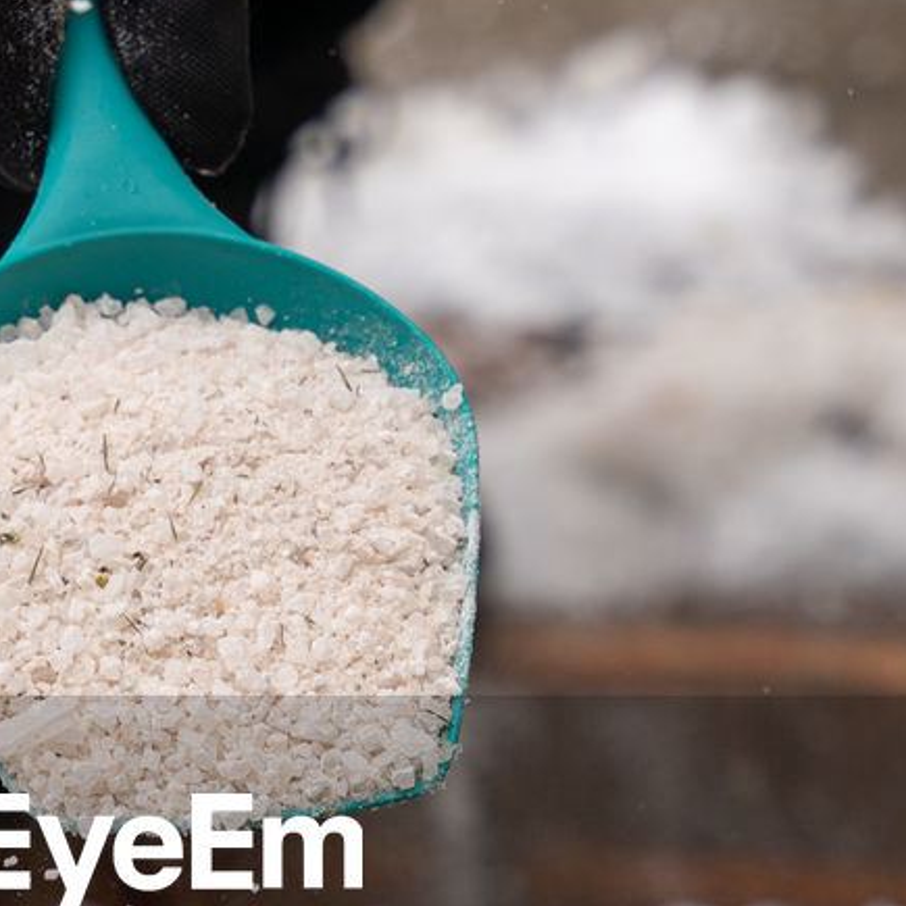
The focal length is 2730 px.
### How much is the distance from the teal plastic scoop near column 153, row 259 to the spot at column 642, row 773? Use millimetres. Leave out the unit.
319

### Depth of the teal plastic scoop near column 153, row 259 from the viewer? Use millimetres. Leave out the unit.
618

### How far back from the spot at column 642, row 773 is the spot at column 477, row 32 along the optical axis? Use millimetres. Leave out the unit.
264

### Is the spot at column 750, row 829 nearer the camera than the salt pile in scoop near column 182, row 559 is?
no

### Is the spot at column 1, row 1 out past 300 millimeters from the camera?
yes

